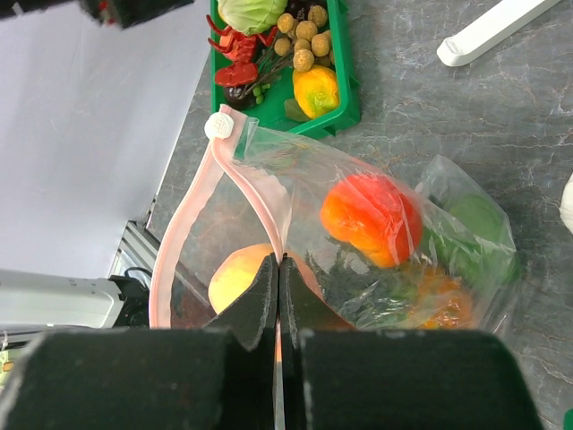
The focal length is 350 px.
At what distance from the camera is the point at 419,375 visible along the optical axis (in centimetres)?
3.1

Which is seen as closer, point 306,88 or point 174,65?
point 306,88

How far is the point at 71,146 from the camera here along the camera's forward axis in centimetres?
68.7

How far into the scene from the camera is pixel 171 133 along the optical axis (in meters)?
0.822

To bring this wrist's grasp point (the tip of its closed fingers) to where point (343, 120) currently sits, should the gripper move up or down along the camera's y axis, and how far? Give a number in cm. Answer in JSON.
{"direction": "up", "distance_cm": 14.2}

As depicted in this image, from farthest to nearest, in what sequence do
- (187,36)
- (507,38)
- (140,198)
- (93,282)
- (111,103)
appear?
(140,198), (187,36), (111,103), (93,282), (507,38)

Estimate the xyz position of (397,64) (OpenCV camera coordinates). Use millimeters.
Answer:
(144, -195, 447)

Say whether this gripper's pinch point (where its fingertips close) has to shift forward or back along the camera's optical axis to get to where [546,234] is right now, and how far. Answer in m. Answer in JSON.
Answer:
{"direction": "forward", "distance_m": 0.174}

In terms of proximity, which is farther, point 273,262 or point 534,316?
point 534,316

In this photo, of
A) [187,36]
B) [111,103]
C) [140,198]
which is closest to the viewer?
[111,103]

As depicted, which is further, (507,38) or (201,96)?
(201,96)

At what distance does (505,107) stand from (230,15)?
14.01 inches

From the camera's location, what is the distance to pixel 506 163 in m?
0.353

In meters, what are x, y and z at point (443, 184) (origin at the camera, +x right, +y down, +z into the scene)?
(0.165, -0.032, 0.364)

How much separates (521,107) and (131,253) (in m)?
0.772

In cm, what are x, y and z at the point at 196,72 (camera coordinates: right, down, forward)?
(-20.4, -33.1, 80.3)

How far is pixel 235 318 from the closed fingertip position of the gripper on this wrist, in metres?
0.066

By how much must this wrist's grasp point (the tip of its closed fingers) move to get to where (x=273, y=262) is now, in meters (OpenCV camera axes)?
(-0.002, -0.003, -0.015)

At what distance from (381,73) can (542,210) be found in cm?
25.2

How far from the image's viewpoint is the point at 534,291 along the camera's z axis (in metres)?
0.323

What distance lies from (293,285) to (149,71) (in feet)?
2.496

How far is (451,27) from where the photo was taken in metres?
0.409

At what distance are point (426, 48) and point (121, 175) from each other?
0.654m

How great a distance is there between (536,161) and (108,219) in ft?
2.625

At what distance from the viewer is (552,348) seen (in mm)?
309

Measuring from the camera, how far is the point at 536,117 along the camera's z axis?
1.122 feet

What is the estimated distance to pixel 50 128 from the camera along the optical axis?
2.139 feet
